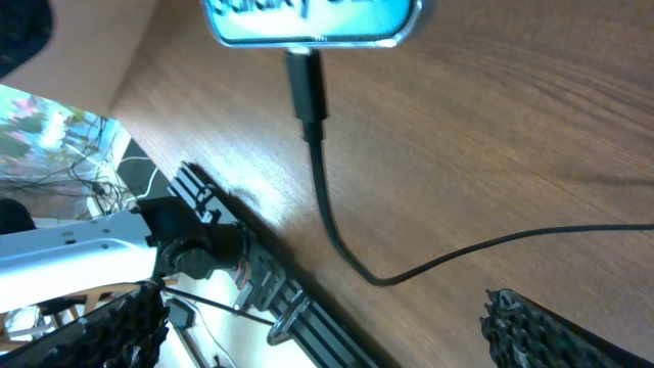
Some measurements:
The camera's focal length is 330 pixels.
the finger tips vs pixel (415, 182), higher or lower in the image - lower
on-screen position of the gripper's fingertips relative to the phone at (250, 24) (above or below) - below
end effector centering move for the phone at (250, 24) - 1.9 cm to the left / 7.3 cm up
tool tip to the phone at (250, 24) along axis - 2.4 cm
